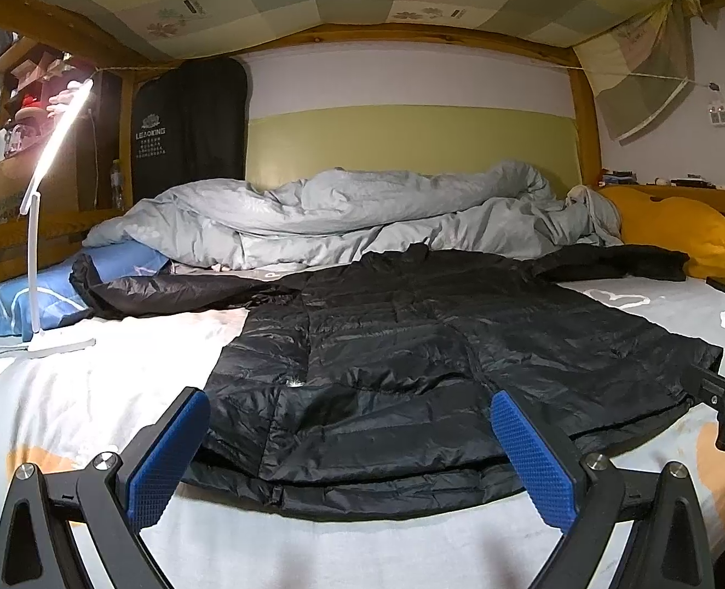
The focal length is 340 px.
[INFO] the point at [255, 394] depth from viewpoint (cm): 24
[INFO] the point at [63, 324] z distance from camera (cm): 43
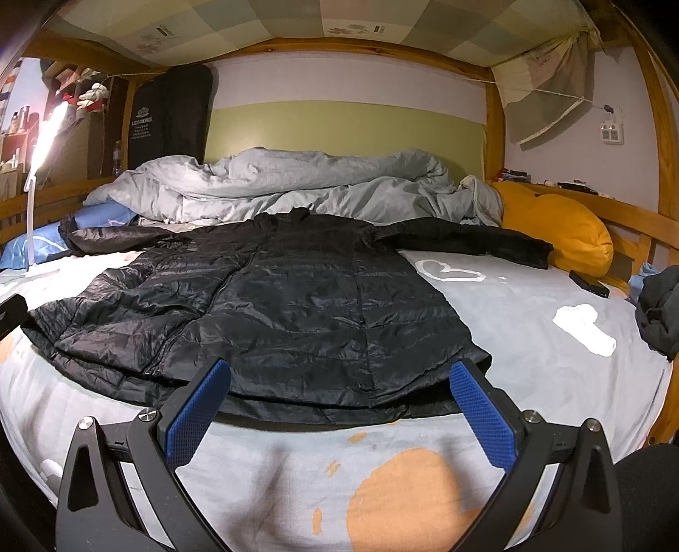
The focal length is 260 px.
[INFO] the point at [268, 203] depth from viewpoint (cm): 83
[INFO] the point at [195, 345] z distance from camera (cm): 19
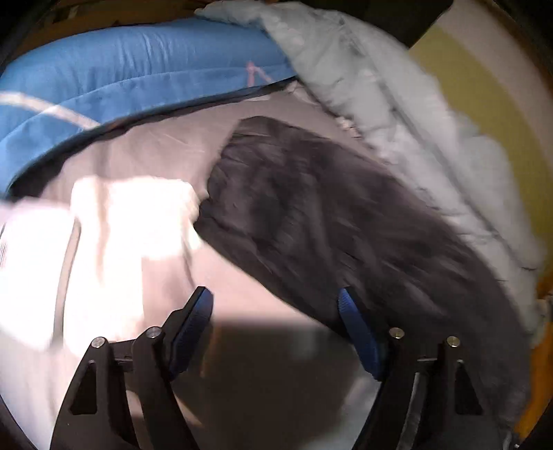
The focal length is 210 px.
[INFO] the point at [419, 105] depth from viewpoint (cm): 30
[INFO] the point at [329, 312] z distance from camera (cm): 13
